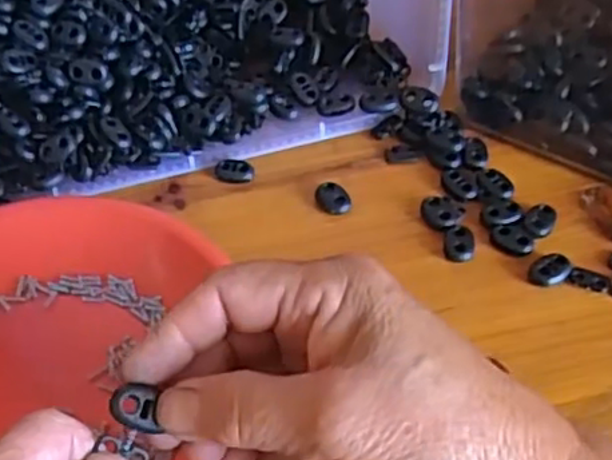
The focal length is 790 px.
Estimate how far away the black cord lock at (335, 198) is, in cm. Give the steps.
Opposite edges: (314, 199), (351, 199)
Actual size ≈ 2.0 cm
Size in pixels = 351 - 314 = 37 px
Depth = focal length × actual size / size in pixels = 790 × 2.0 / 37 = 42.7 cm
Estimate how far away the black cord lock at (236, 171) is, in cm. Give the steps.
Opposite edges: (212, 171), (254, 171)
Actual size ≈ 2.4 cm
Size in pixels = 254 - 212 = 42 px
Depth = focal length × actual size / size in pixels = 790 × 2.4 / 42 = 45.1 cm
